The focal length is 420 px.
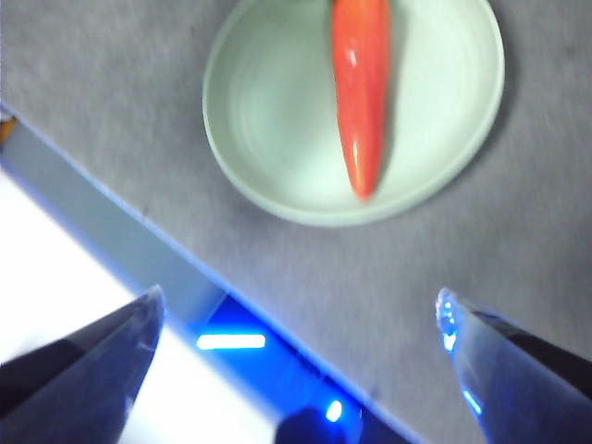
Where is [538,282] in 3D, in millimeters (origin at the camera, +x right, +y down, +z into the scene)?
(137, 36, 244)

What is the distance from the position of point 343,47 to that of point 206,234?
0.163 meters

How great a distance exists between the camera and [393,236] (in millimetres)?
274

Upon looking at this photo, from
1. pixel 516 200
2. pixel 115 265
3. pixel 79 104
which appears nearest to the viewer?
pixel 516 200

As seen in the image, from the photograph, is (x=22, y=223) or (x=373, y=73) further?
(x=22, y=223)

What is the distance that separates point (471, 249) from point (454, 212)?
0.083ft

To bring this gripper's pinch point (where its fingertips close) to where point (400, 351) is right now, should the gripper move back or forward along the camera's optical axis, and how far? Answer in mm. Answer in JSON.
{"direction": "forward", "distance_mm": 127}

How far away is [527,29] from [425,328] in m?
0.203

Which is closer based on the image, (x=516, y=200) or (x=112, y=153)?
(x=516, y=200)

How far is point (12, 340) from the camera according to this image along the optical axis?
354 millimetres

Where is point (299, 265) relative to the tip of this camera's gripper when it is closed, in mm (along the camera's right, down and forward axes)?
(-3, 6, 156)

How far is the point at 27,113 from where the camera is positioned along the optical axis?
391 millimetres

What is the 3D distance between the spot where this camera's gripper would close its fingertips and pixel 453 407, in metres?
0.081

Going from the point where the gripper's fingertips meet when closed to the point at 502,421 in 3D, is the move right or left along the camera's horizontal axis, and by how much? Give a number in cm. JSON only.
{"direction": "right", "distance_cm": 2.6}

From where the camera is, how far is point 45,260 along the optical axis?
359 millimetres

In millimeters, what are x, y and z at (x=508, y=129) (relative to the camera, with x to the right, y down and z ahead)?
(129, -57, 263)

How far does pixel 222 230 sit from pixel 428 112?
0.168 meters

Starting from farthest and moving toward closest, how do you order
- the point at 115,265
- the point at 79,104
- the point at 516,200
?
the point at 79,104, the point at 115,265, the point at 516,200

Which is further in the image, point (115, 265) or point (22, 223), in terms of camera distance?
point (22, 223)

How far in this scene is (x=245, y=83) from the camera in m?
0.325

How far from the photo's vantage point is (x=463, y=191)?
0.265 metres

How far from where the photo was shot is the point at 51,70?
390mm

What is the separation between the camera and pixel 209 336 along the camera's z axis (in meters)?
0.312

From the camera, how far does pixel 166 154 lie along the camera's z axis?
1.104 ft

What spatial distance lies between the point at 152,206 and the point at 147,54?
0.135 meters

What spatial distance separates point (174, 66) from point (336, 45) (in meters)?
0.151

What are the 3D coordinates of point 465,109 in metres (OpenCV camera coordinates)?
(0.102, -0.070, 0.263)
